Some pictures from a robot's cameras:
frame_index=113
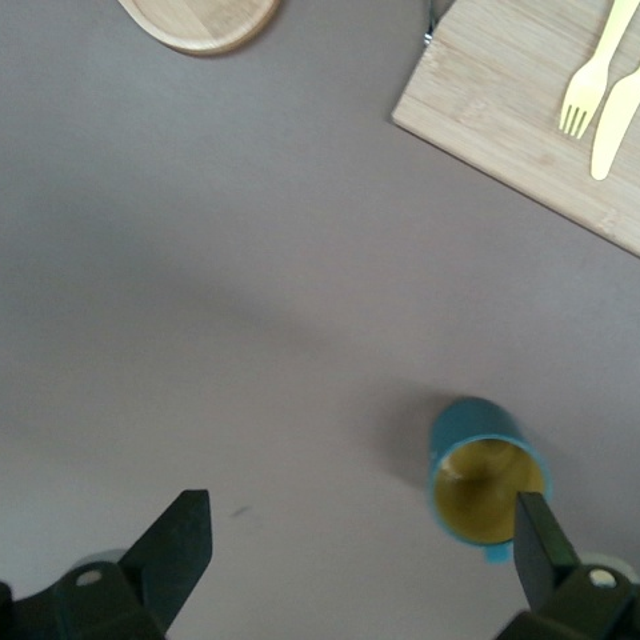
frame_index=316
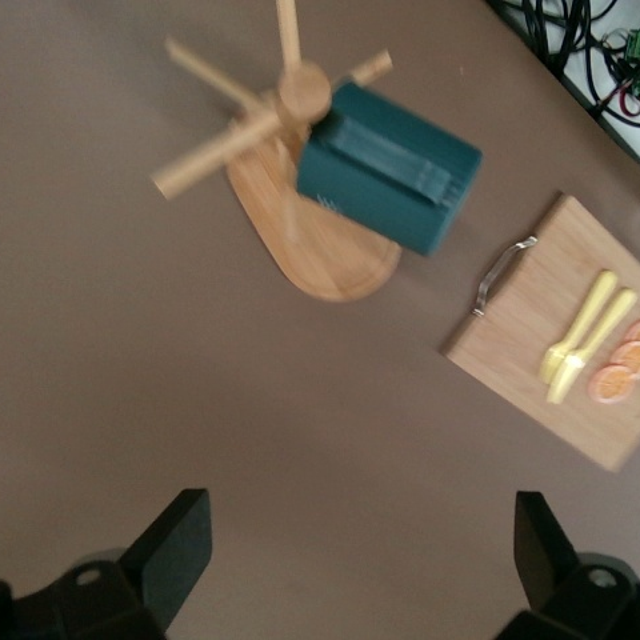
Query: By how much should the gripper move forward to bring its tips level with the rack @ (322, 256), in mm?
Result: 393 mm
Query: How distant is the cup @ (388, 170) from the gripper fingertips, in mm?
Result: 199 mm
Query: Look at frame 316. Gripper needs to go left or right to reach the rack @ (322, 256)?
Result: Left
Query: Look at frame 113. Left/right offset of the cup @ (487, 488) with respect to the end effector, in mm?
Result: Right 86 mm
